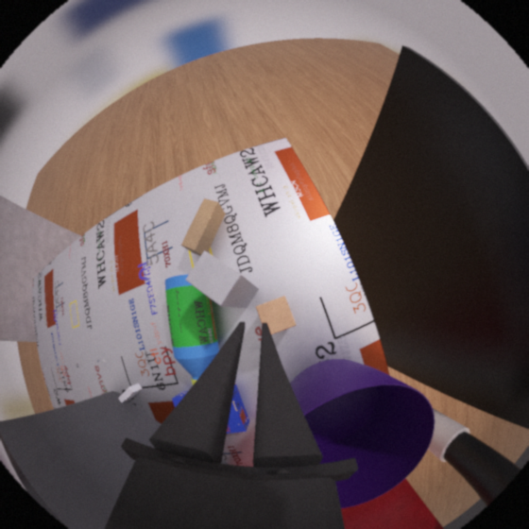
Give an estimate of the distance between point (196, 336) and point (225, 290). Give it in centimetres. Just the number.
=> 10
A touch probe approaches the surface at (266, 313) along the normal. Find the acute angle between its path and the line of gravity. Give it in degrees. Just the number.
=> 0
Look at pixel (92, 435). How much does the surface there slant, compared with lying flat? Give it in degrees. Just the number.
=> 90
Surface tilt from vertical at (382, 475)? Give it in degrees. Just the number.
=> 1
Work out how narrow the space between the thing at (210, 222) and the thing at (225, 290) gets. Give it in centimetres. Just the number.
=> 6
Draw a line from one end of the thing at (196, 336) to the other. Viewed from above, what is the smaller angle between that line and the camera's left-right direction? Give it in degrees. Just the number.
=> 80
